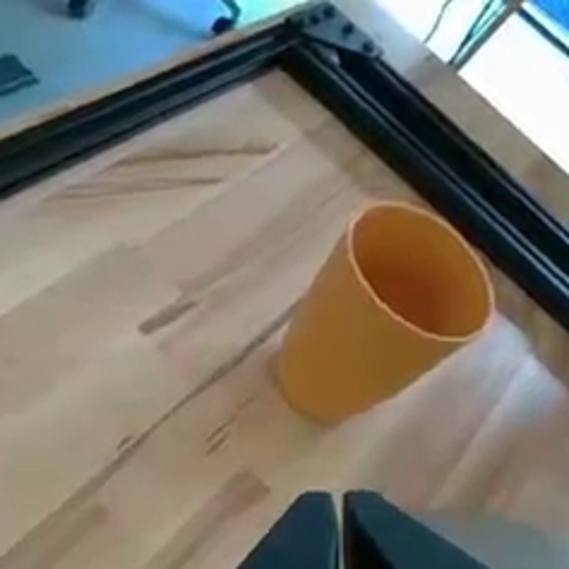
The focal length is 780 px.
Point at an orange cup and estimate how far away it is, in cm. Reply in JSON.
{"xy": [380, 342], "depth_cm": 34.5}
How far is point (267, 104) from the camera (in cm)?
53.8
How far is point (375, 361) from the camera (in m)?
0.357
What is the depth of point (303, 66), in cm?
56.6
